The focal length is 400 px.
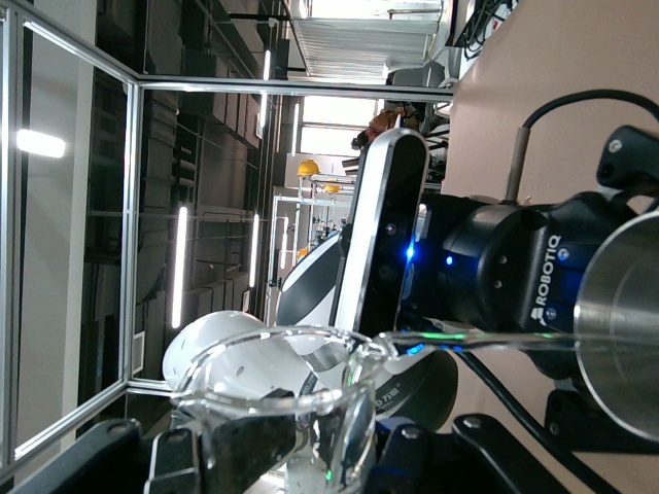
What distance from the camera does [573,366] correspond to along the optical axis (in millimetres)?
165

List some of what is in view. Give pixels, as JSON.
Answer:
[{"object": "clear glass beaker", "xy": [293, 401]}]

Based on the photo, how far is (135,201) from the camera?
148.9 centimetres

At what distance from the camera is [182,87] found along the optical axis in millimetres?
1406

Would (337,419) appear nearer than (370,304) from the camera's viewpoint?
Yes

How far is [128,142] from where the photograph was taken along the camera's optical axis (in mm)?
1477

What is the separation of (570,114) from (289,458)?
642 millimetres

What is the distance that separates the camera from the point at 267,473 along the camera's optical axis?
99mm

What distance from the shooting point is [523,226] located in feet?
0.626

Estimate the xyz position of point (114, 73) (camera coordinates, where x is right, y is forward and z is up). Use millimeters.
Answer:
(-760, 1382, 614)

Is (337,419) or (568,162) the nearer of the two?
(337,419)

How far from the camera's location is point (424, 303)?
0.747ft

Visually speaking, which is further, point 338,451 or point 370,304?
point 370,304

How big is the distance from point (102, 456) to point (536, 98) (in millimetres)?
786

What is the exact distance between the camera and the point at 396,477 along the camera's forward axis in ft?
0.305

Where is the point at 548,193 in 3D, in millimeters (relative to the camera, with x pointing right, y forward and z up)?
(339, 620, 86)

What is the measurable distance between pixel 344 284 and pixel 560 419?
0.368 ft
